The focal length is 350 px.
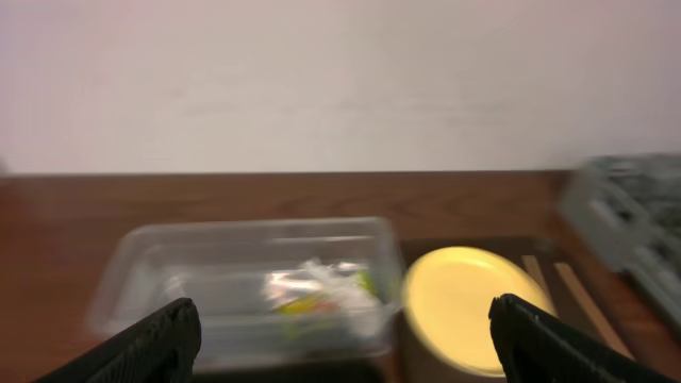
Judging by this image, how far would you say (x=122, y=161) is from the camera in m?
0.621

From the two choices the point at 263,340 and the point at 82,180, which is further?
the point at 82,180

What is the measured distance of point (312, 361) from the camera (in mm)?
401

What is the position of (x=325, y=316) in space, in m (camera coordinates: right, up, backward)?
(-0.019, -0.129, -0.358)

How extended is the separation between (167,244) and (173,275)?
0.192 feet

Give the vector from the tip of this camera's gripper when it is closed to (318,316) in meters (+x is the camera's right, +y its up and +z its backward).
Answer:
(-0.024, -0.095, -0.262)

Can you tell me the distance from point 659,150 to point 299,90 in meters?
0.723

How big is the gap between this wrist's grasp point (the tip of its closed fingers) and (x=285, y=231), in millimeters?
357

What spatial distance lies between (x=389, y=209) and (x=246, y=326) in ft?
1.067

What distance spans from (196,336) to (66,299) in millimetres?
486

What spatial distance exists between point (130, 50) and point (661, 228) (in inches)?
30.56

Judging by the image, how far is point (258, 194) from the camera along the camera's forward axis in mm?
619

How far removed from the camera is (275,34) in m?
0.500

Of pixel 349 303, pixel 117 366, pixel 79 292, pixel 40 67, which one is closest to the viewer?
pixel 117 366

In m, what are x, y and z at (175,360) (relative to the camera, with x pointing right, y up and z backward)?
(-0.042, -0.042, -0.085)

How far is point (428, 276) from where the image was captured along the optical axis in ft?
1.612

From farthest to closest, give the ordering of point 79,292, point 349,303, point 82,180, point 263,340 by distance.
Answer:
point 82,180, point 79,292, point 349,303, point 263,340

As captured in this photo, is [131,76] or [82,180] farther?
[82,180]

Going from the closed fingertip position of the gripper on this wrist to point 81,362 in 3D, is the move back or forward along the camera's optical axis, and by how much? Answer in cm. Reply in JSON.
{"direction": "back", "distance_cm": 3.4}

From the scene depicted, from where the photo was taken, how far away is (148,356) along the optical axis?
0.074 meters

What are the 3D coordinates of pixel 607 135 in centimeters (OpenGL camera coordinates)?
(50.7, 10.9, -65.7)

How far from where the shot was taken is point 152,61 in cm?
51.1

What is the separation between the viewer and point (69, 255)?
50.0cm

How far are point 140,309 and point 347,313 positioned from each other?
0.796 ft

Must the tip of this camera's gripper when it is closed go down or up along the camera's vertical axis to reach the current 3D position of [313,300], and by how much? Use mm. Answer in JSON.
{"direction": "down", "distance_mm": 102}

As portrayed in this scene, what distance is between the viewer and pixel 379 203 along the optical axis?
2.008 ft

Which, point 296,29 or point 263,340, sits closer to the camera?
point 263,340
